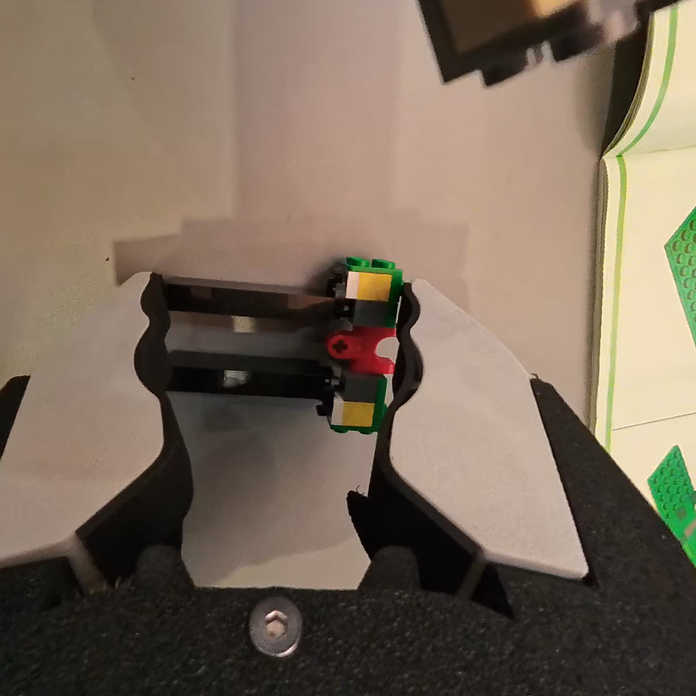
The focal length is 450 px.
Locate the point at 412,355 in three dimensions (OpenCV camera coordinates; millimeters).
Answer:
(12, 1, 100)

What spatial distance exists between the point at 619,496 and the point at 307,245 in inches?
4.00

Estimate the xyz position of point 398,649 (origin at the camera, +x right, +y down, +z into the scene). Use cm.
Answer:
(0.4, 3.1, 5.2)

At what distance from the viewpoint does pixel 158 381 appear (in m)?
0.10

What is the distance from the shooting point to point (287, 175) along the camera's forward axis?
0.14 meters

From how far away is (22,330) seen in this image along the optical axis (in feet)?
0.42

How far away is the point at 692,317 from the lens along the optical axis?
189 millimetres

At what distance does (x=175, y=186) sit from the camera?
0.13 m

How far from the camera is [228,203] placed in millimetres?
132

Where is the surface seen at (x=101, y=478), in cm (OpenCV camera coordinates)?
(-3.8, 2.0, 6.6)

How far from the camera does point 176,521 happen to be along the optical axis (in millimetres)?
77

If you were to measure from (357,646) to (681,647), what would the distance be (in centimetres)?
3.8

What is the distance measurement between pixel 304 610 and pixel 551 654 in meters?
0.03

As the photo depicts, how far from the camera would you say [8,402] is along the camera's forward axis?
7.4cm

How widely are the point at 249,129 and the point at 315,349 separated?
7.3 centimetres

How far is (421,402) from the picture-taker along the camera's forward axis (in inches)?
3.44
